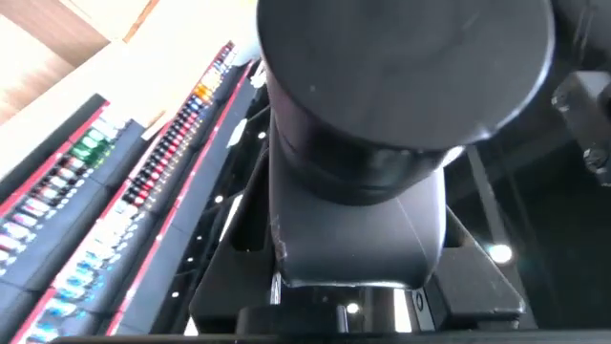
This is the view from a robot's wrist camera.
Along the camera's viewing axis, the spot at (572,100) is 27 centimeters out.
The camera's distance to the spot at (578,92) comes out to 26 centimeters.
The camera is separated from the spot at (122,39) by 67 centimeters.
Seen from the camera, the spot at (139,54) lies at a depth of 80 centimeters.
